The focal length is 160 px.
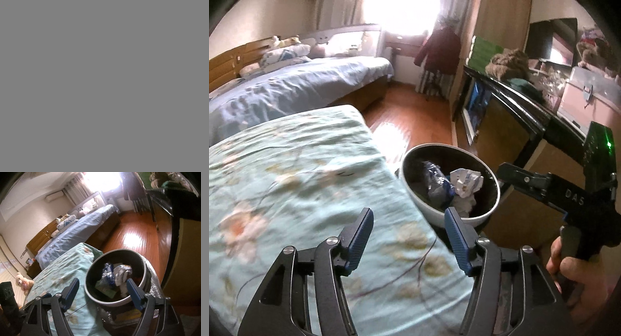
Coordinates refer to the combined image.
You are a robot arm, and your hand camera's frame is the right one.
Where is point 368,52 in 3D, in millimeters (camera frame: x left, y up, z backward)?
(483, 1442, -1520)

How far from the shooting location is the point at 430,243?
0.558 feet

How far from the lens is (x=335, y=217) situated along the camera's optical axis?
173 millimetres

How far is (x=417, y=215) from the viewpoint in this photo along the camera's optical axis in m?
0.200

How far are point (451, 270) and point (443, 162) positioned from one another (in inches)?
10.61

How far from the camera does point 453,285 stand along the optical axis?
0.134 m

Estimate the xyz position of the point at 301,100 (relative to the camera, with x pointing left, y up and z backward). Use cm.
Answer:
(48.1, 31.3, -55.4)

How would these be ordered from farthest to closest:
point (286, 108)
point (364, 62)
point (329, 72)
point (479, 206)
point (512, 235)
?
point (364, 62)
point (329, 72)
point (286, 108)
point (512, 235)
point (479, 206)

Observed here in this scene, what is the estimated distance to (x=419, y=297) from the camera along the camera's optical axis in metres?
0.121

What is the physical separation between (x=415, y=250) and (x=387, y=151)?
38.02 inches

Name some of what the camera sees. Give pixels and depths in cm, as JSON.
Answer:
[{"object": "blue sheet", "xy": [286, 87], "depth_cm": 46.3}, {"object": "dark cabinet", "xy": [504, 123], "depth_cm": 41.7}, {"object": "floral blanket", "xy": [299, 168], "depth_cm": 21.4}, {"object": "crumpled blue wrapper", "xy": [437, 183], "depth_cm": 28.1}, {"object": "round trash bin", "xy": [433, 209], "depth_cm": 22.2}]

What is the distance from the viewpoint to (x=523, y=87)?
521 millimetres

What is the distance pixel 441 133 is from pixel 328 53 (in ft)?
6.270

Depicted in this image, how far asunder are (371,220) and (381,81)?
1.741 m

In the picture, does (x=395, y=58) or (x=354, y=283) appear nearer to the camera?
(x=354, y=283)

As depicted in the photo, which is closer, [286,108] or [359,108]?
[286,108]

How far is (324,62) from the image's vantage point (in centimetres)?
110.1

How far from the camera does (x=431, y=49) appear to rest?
1593 mm
